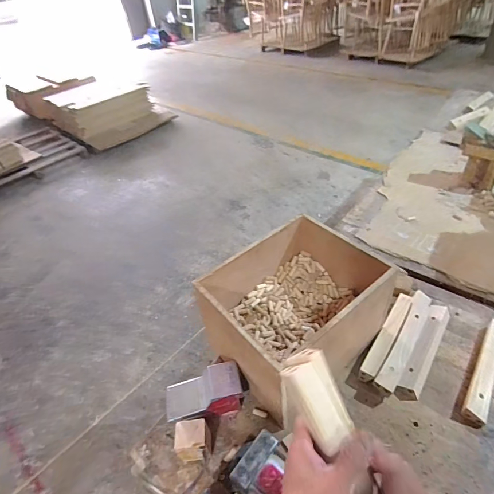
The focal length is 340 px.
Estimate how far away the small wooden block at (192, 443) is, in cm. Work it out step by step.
Endpoints: (192, 419), (192, 462)
Real size ~ 8.1 cm
Size in the image = 462 - 419 = 43 px
Depth = focal length * real size / size in the image = 340 * 8.1 / 43 = 64.0 cm
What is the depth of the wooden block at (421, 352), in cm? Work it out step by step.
Endpoints: (444, 306), (403, 400)
Real size ~ 23.3 cm
Size in the image = sqrt((444 - 403)**2 + (400 - 306)**2) = 103 px
Depth = focal length * real size / size in the image = 340 * 23.3 / 103 = 76.9 cm
